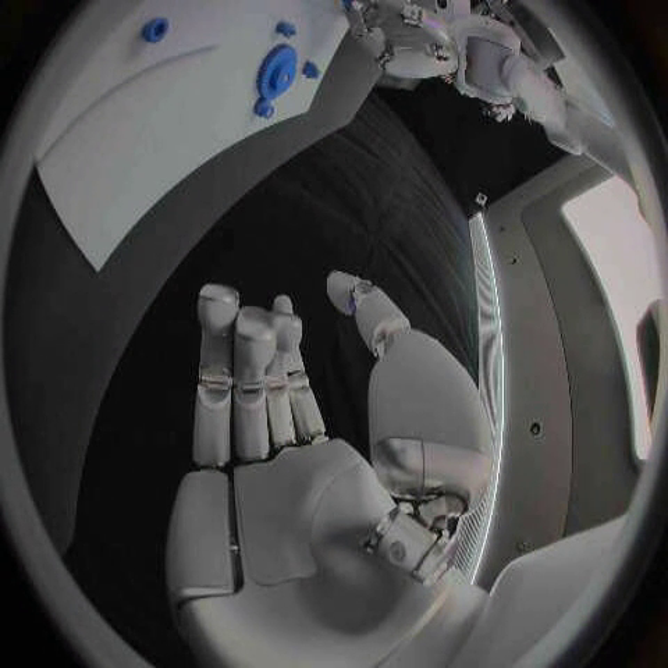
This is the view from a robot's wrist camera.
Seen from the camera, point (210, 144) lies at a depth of 14.3 cm.
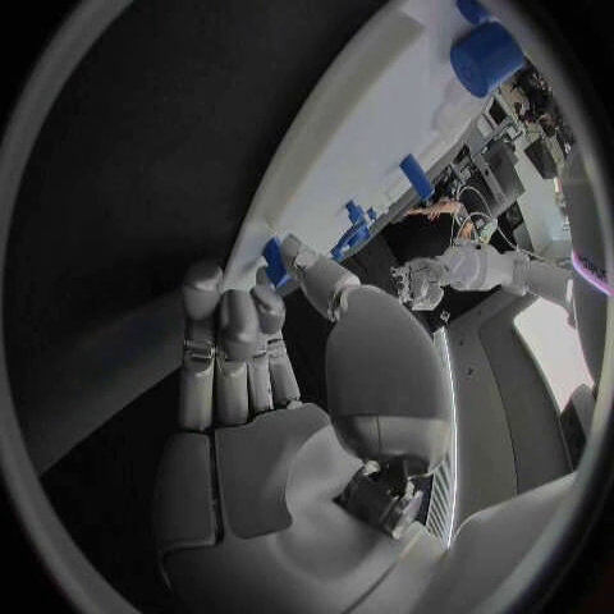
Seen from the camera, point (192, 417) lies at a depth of 6.8 cm.
